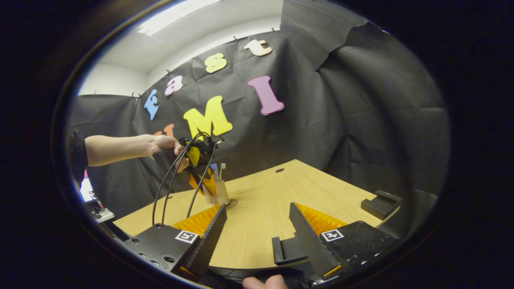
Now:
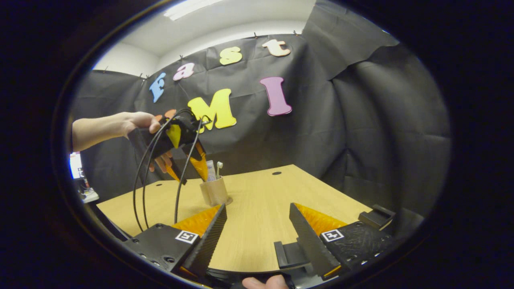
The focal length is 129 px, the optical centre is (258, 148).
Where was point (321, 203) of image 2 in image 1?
[322, 194]
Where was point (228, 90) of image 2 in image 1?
[219, 97]
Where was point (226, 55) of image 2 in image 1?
[211, 63]
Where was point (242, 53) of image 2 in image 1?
[226, 59]
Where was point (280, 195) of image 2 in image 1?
[283, 191]
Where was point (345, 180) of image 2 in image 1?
[351, 167]
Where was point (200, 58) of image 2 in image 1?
[186, 70]
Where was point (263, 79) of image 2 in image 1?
[250, 80]
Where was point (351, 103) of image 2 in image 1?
[341, 89]
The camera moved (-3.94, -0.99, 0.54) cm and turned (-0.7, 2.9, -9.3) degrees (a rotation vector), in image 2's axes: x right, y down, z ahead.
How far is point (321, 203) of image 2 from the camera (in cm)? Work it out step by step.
In image 1: (322, 194)
Lens distortion: too large to triangulate
Depth by eye ≈ 28.2 cm
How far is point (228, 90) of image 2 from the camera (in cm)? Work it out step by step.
In image 1: (219, 97)
Lens distortion: too large to triangulate
Depth by eye ≈ 83.5 cm
